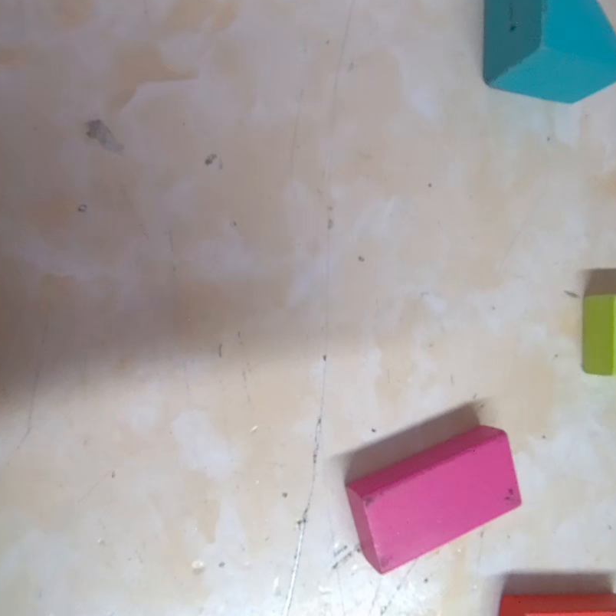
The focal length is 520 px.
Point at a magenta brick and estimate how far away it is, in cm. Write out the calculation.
Location: (421, 502)
Edge pixels: (357, 532), (513, 464)
Size in pixels = sqrt((513 - 357)^2 + (532 - 464)^2) = 170 px
True size: about 6.2 cm
Distance from the camera = focal length * true size / size in pixels = 520 * 6.2 / 170 = 19.0 cm
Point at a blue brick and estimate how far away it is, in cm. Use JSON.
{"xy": [553, 49], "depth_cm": 16.6}
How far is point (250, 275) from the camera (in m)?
0.17
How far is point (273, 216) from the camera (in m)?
0.17
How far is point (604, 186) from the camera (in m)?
0.21
